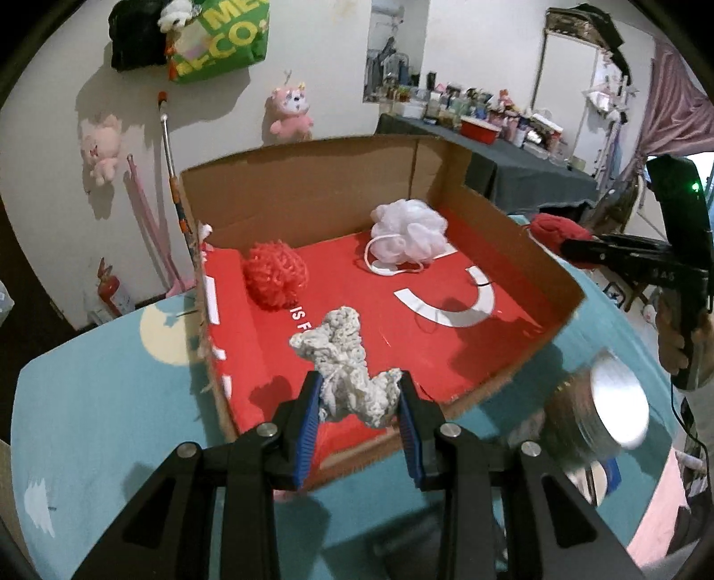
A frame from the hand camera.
Locate the cardboard box with one point.
Answer: <313, 187>
Please report the distance between the lens and the puffy white bath sponge. [cm]
Answer: The puffy white bath sponge sits about 29.7 centimeters away.
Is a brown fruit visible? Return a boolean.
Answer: false
Camera distance of the yellow moon in cm?
Answer: 24.1 centimeters.
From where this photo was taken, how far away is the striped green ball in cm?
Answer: I can't find the striped green ball in this picture.
